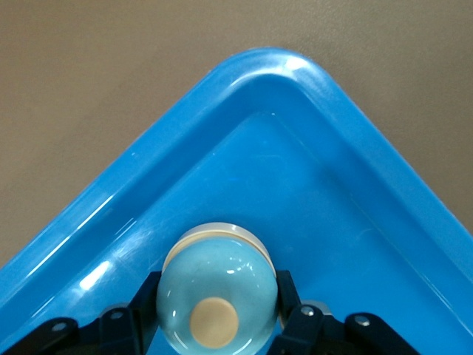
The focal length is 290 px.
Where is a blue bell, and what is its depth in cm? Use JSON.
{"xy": [217, 285], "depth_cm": 12.0}
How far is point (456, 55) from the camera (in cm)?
15.7
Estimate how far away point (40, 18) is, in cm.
16.2
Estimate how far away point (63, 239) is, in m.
0.132
